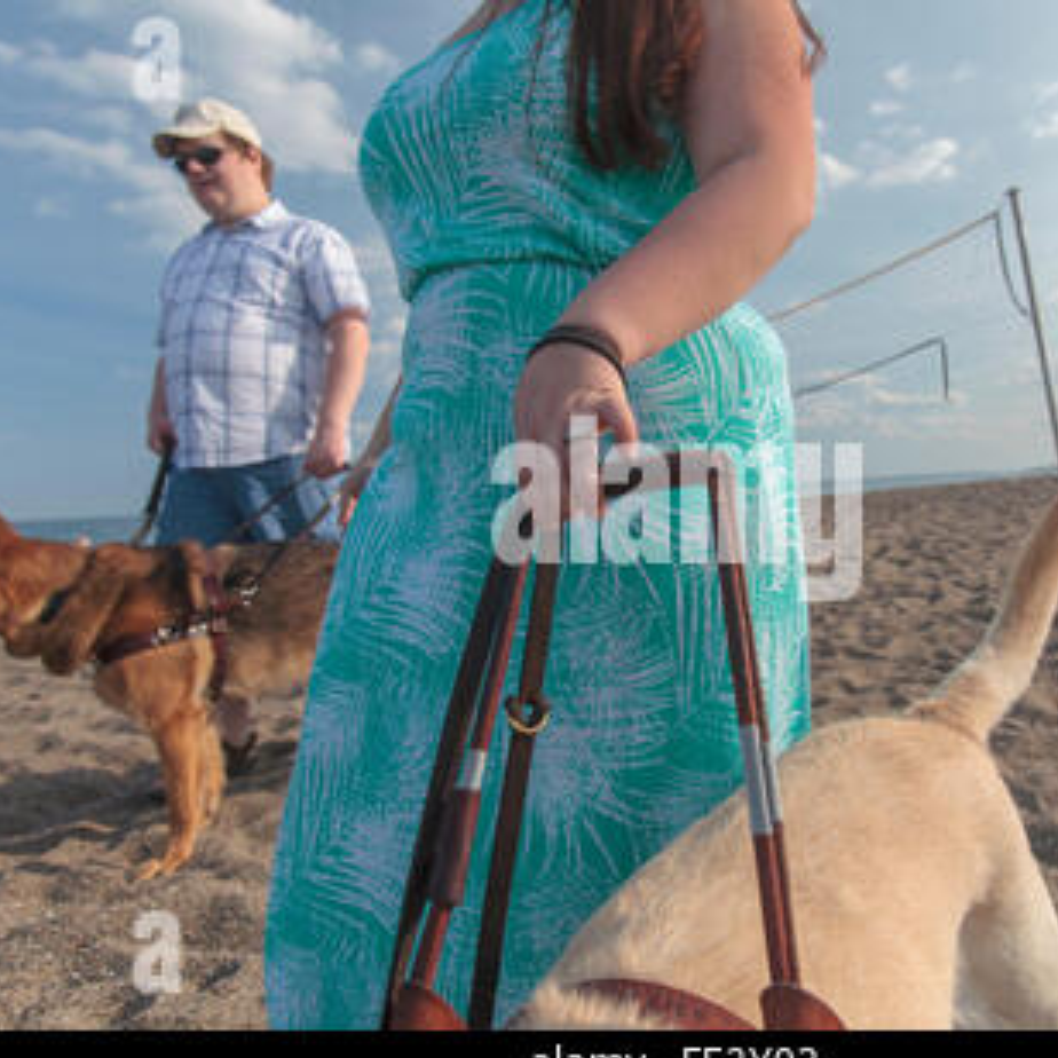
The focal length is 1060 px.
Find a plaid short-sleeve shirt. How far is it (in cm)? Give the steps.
Pixel: (252, 334)
Edges: (211, 465), (290, 214)
Size in the image = √((290 - 211)² + (465 - 214)²) = 263 px
True size ≈ 59.2 cm
Depth = focal length · true size / size in the image = 1060 · 59.2 / 263 = 238.6 cm
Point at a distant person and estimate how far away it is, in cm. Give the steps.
Pixel: (252, 345)
Edges: (235, 108), (259, 541)
Size in the image = √((259 - 235)² + (541 - 108)²) = 434 px
True size ≈ 98.2 cm
Depth = focal length · true size / size in the image = 1060 · 98.2 / 434 = 239.8 cm
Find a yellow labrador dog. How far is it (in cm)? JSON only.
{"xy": [867, 860], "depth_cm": 105.7}
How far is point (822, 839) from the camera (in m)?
1.055
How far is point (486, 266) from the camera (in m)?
1.042
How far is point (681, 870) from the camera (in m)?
0.975
